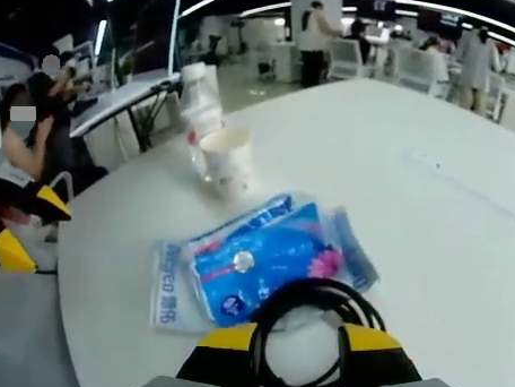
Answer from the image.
> From this photo, how wide is the paper cup?
5.4 centimeters.
> Based on this photo, what's the distance between the bottle @ (200, 104) and the paper cup @ (235, 183)?
11.8 centimeters.
